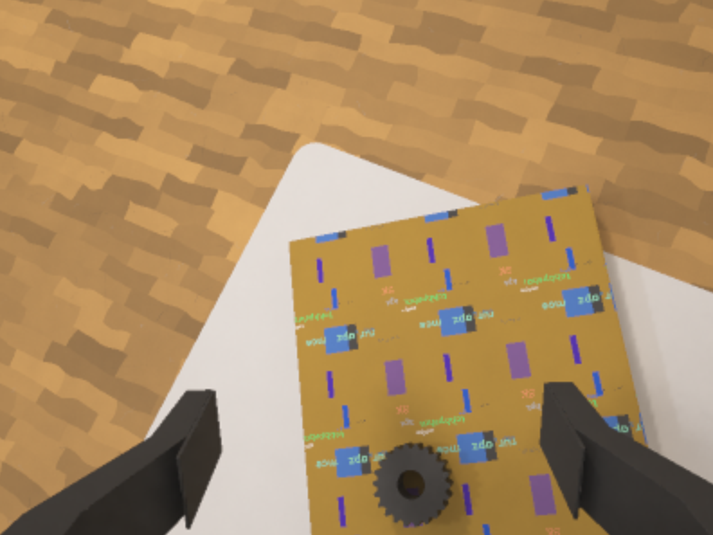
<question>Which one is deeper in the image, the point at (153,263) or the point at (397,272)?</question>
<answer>The point at (153,263)</answer>
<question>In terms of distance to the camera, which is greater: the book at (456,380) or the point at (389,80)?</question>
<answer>The point at (389,80)</answer>
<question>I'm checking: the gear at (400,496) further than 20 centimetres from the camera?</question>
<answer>Yes</answer>
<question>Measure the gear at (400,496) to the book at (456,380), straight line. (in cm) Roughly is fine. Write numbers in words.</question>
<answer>Six centimetres</answer>
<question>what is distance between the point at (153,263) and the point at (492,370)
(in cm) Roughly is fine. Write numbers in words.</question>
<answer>Twenty-three centimetres</answer>
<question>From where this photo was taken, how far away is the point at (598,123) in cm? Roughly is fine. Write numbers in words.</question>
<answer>Thirty-three centimetres</answer>
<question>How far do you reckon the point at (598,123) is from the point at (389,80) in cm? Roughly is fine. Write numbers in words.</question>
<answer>Thirteen centimetres</answer>
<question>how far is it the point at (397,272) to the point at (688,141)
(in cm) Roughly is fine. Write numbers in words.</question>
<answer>Eighteen centimetres</answer>
